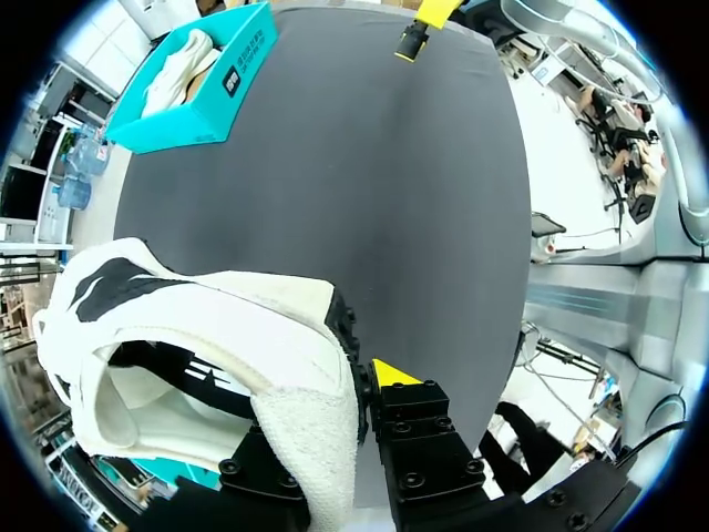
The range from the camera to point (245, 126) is 36.2cm.
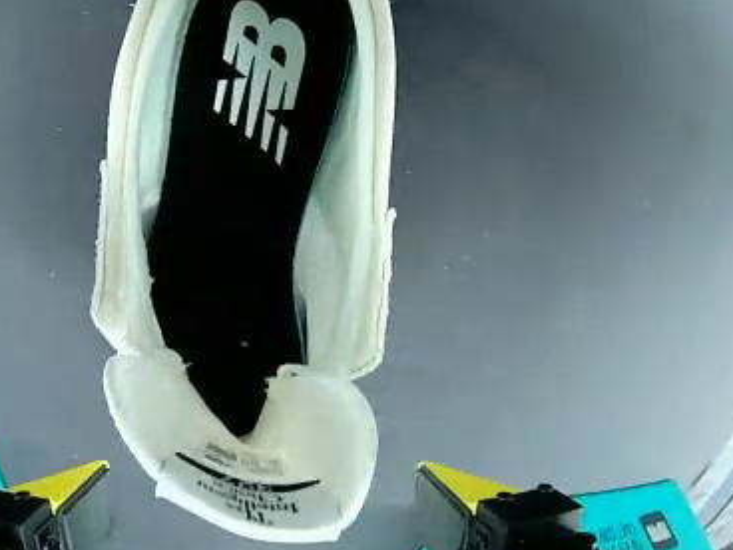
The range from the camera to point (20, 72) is 14.1cm.
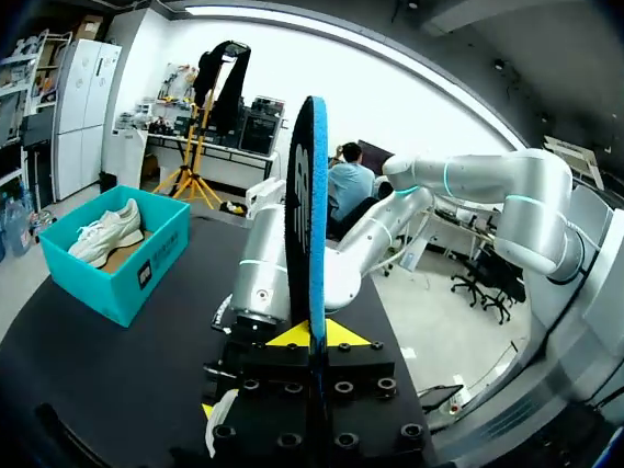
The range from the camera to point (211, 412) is 24.5cm.
